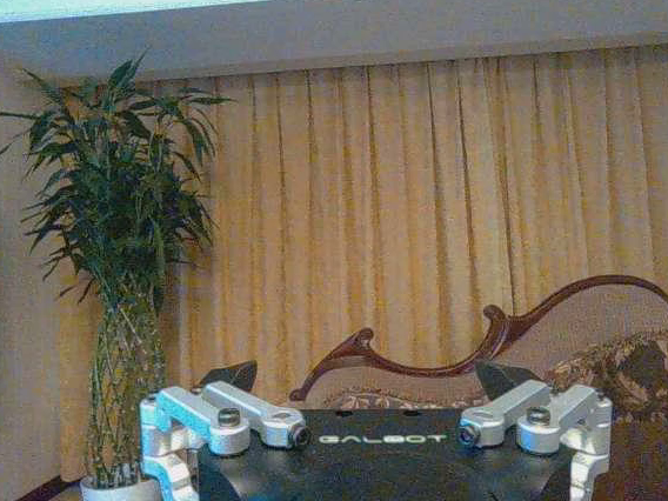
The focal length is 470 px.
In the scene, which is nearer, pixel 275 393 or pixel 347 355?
pixel 347 355

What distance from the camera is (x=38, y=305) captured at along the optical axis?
2.547 metres

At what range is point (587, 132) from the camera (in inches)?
100.51

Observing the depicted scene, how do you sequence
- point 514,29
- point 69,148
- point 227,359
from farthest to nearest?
1. point 227,359
2. point 514,29
3. point 69,148

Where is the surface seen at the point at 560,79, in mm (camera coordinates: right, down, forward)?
(1280, -967, 2599)

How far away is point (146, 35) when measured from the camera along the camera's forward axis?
7.115 feet

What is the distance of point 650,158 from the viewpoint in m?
2.505

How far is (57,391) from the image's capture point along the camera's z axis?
264.3cm

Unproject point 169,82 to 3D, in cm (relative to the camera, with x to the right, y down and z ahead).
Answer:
(-97.0, -99.2, 277.9)

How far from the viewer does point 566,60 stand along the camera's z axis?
102.64 inches

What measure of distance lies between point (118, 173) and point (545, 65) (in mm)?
2317

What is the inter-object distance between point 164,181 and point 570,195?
2103 millimetres

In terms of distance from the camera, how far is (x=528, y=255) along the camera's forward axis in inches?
99.29

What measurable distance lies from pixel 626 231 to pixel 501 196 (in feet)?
2.318

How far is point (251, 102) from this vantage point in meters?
2.720

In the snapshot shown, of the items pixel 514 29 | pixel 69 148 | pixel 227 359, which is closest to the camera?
pixel 69 148

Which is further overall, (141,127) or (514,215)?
(514,215)

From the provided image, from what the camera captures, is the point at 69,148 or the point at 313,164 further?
the point at 313,164

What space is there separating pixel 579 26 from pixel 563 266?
3.959 ft

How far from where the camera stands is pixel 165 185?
2.027m

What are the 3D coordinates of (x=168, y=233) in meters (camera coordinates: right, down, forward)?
(-0.708, -0.072, 2.005)

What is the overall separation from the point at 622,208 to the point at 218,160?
2.275 m

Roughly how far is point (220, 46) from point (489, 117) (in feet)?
4.818
